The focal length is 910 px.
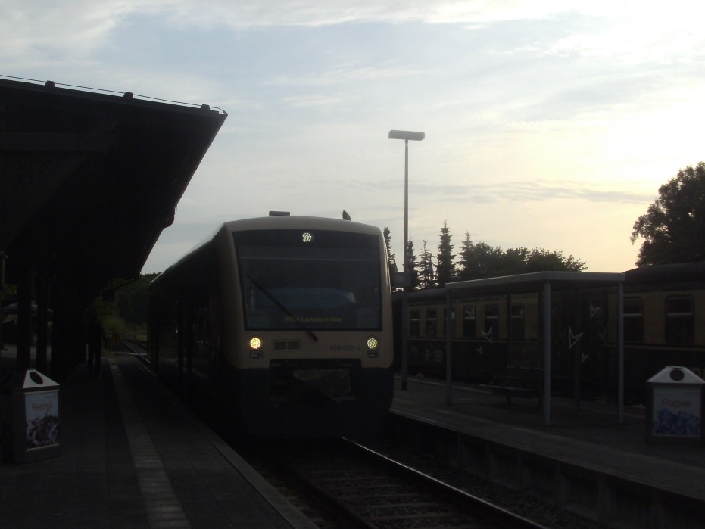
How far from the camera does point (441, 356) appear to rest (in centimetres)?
2628

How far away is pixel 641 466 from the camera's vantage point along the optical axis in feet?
32.6

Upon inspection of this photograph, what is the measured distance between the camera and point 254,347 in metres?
11.2

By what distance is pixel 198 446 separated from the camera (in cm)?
1166

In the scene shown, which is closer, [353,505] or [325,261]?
[353,505]

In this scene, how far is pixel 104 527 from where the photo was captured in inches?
275

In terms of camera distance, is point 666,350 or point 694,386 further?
point 666,350

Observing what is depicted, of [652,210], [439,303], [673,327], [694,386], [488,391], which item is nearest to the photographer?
[694,386]

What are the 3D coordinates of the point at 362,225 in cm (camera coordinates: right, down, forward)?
(13, -53, 1231)

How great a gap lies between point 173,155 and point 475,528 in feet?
29.0

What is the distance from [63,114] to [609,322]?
11357 mm

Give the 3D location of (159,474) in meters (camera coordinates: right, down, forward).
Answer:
(-2.00, 2.18, 9.41)

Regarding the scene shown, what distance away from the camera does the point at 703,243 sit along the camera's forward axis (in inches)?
1985

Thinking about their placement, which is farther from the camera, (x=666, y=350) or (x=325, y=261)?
(x=666, y=350)

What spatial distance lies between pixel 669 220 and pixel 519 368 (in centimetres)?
5290

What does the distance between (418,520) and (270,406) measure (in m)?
3.02

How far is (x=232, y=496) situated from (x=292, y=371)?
3218mm

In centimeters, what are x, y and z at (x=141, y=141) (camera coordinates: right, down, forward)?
(-329, -191, 1419)

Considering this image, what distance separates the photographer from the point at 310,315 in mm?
11530

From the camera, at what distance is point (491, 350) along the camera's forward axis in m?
22.8

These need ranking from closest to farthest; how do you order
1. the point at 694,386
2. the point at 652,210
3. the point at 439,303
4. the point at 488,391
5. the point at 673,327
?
the point at 694,386, the point at 673,327, the point at 488,391, the point at 439,303, the point at 652,210

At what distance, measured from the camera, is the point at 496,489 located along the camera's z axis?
10.7 m

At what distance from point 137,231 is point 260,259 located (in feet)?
41.7
